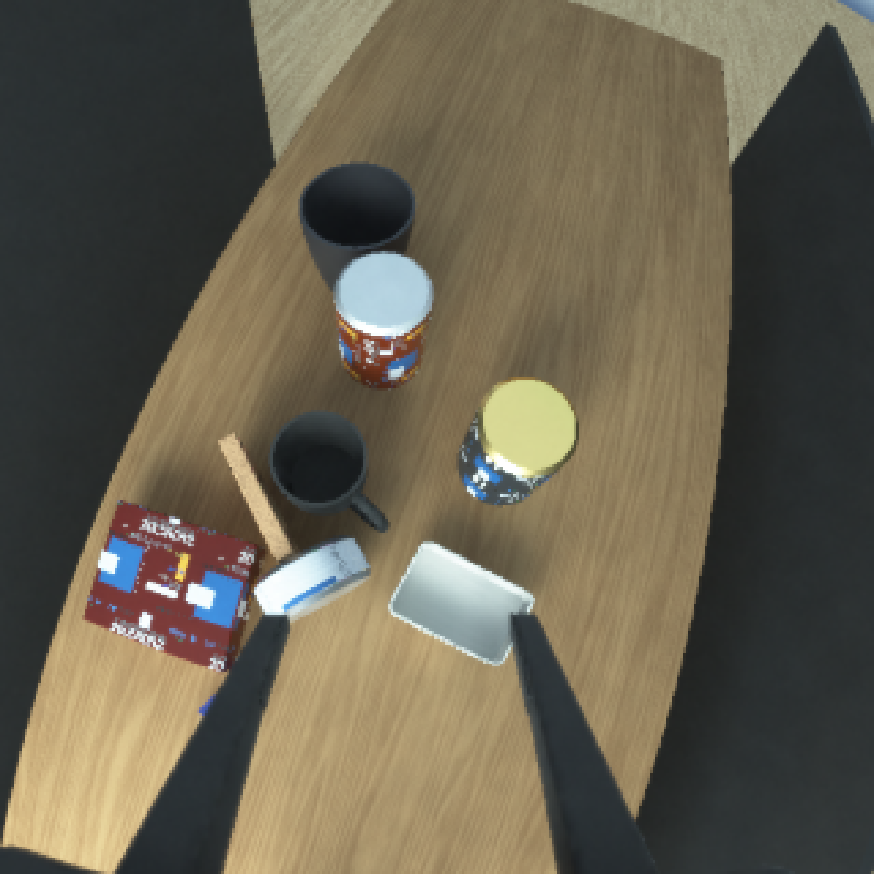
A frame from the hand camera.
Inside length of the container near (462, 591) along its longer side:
0.096 metres
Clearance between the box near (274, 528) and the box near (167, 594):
0.010 metres
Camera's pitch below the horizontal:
71°
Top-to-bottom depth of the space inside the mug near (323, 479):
0.062 metres
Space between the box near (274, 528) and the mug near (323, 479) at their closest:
0.011 metres
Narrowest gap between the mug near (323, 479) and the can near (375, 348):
0.053 metres
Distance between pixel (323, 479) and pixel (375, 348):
0.121 metres
